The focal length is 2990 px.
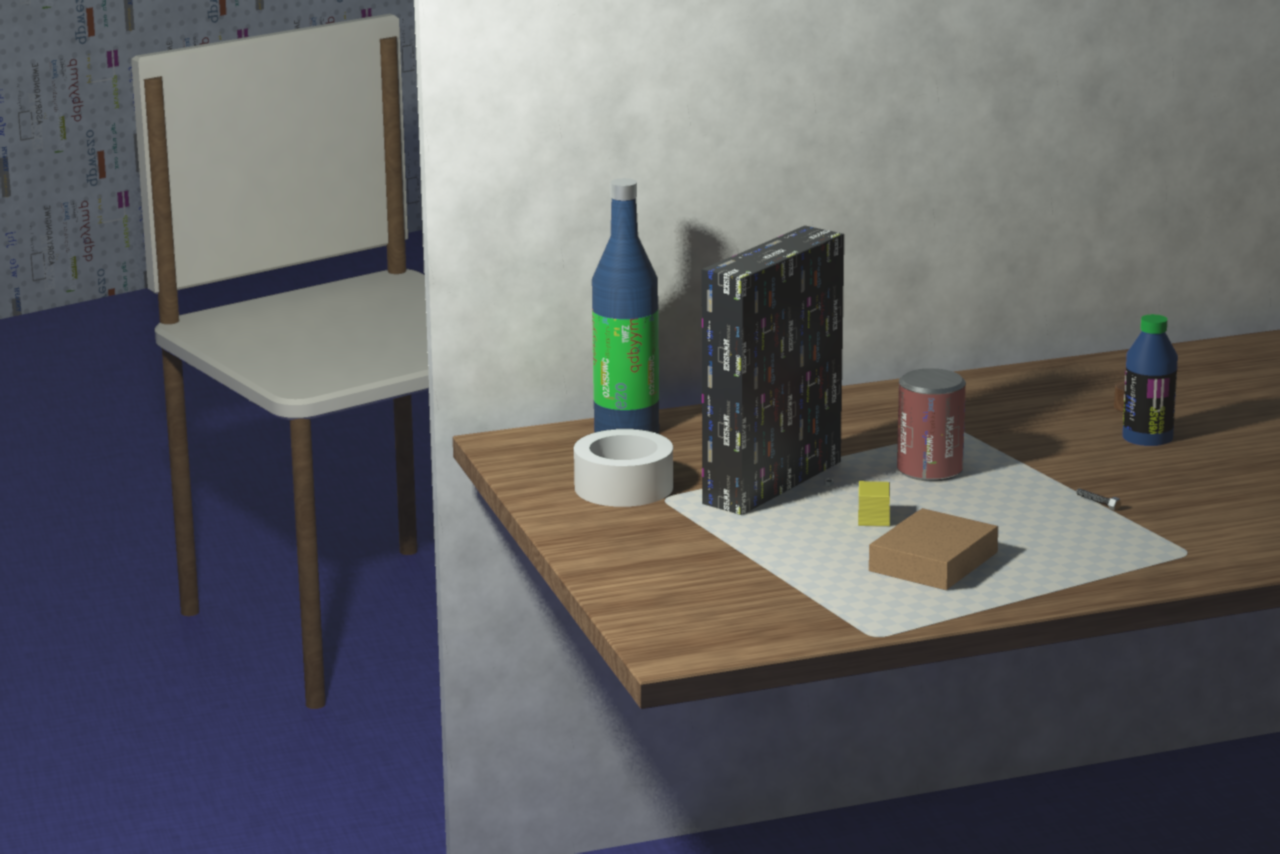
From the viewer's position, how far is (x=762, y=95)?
11.488 ft

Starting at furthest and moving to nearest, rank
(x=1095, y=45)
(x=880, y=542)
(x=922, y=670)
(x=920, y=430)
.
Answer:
(x=922, y=670) > (x=1095, y=45) > (x=920, y=430) > (x=880, y=542)

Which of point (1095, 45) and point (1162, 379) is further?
point (1095, 45)

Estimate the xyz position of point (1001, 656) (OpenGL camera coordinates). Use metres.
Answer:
(0.469, -0.298, -3.883)

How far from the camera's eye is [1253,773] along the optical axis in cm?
396.0

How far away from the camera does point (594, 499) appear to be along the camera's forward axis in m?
3.281

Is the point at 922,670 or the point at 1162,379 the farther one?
the point at 922,670

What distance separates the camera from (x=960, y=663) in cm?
386.6

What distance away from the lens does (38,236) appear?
571.6 centimetres

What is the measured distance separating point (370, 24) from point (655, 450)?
126.2cm

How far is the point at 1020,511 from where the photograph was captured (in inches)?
127.90

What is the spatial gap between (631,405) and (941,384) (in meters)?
0.368

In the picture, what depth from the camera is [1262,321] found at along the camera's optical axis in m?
3.833

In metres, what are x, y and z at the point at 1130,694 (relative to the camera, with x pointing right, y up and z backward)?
(0.651, -0.355, -3.970)

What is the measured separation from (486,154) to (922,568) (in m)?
0.740

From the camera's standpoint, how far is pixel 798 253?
3.223m

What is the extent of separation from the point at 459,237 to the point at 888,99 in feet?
1.783
